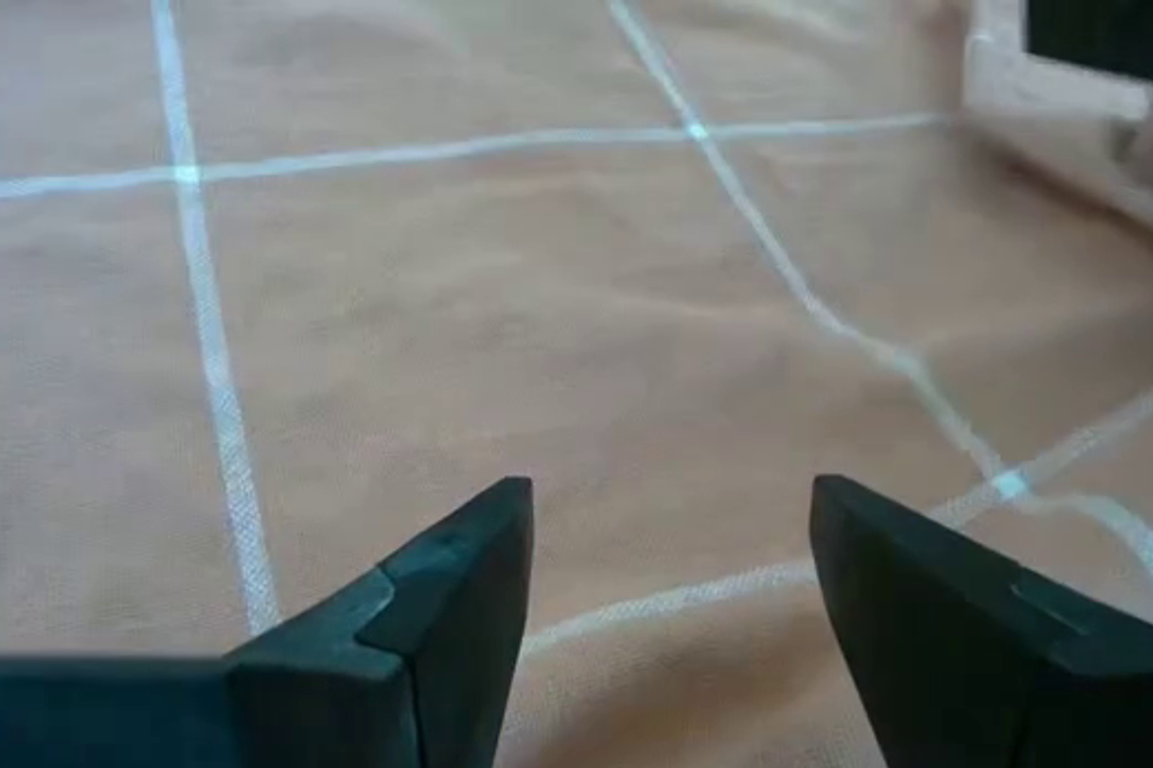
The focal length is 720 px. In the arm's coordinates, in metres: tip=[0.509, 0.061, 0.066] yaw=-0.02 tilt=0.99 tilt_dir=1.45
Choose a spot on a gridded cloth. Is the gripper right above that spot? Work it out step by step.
Gridded cloth: pixel (357, 255)
Spot straight below the gripper: (615, 647)
Offset right in the picture ≈ -0.076 m
Offset up in the picture ≈ 0.105 m
Picture right, in the arm's axes = (cos(yaw), sin(yaw)) = (cos(-0.02), sin(-0.02)) = (1.000, -0.020)
Picture up, in the arm's axes = (-sin(yaw), cos(yaw)) = (0.020, 1.000)
Move = offset right × picture right + offset up × picture up = -0.076 × (1.000, -0.020) + 0.105 × (0.020, 1.000) = (-0.074, 0.107) m
Target = tip + move = (0.509, 0.061) + (-0.074, 0.107) = (0.435, 0.168) m
Length of the move = √((-0.074)² + 0.107²) = 0.130 m
Lined up (within 0.02 m)? 0.130 ≥ 0.02, so no
